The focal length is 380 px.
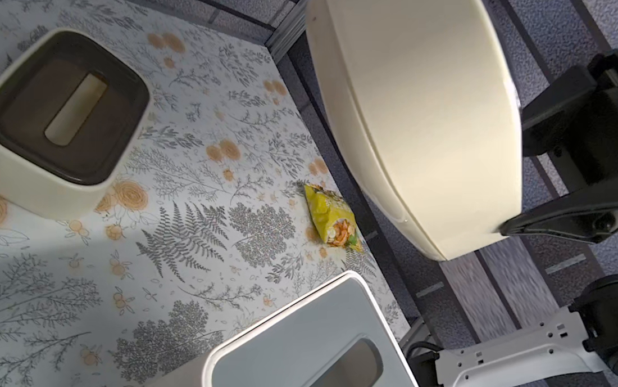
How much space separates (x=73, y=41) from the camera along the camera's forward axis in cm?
44.9

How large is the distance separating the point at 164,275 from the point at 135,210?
0.085m

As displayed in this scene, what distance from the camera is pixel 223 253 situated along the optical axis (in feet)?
1.765

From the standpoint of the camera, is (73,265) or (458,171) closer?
(458,171)

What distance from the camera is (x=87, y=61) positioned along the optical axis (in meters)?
0.453

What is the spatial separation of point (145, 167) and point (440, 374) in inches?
18.77

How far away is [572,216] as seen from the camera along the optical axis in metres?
0.233

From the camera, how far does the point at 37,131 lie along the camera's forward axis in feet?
1.210

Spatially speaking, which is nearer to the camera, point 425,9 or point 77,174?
point 425,9

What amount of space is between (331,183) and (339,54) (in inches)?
27.60

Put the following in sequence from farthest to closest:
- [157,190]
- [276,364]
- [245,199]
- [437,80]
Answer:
1. [245,199]
2. [157,190]
3. [276,364]
4. [437,80]

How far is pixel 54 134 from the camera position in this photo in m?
0.381

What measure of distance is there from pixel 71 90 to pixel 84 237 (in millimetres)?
143

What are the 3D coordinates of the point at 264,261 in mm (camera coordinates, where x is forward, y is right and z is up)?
(586, -68, -102)

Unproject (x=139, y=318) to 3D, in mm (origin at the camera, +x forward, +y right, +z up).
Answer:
(406, -184, -128)

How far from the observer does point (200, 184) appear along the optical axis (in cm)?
57.4

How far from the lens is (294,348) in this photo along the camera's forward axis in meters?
0.221

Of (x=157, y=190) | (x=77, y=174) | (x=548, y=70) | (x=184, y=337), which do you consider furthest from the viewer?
(x=548, y=70)

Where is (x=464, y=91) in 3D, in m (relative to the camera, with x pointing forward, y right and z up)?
(0.145, 0.059, 0.035)

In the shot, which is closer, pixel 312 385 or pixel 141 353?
pixel 312 385

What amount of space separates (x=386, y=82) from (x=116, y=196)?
409mm

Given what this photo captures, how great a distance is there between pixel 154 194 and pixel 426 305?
63.4cm

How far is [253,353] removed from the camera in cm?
19.8
